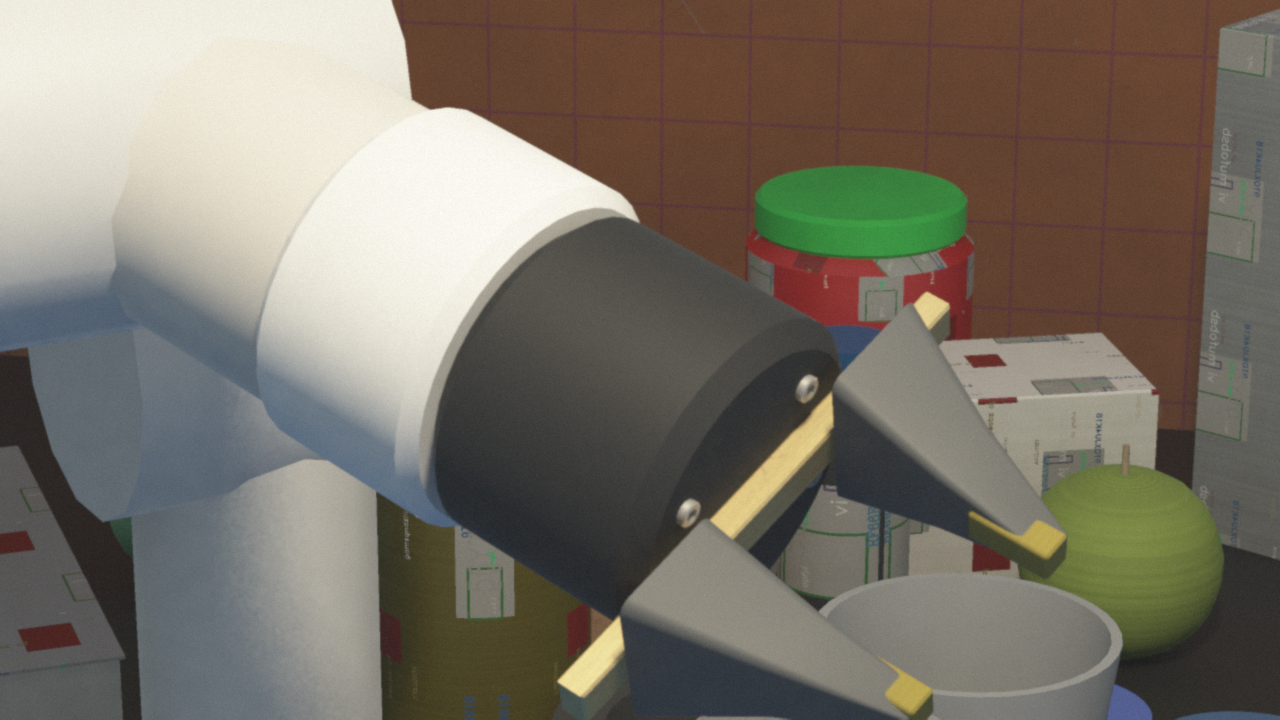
Measured from the camera, the closer of the spot at pixel (511, 642) and the spot at pixel (808, 618) is the spot at pixel (808, 618).
The z-distance from the camera to the spot at pixel (221, 450) is 79.2 cm.
The distance from the camera to the spot at pixel (1155, 24) is 135.3 cm.
